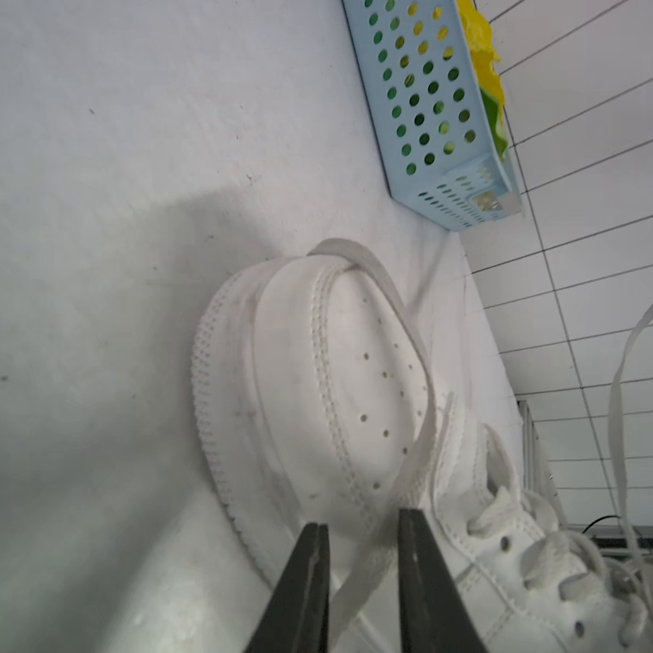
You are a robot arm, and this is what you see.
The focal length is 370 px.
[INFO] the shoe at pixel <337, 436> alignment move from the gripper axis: 0.1 cm left / 2.6 cm up.
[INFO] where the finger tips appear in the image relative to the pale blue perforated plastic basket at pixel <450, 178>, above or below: Below.
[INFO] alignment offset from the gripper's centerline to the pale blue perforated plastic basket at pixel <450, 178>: 7.9 cm right / 5.9 cm up.
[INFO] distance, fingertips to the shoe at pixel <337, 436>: 2.7 cm.
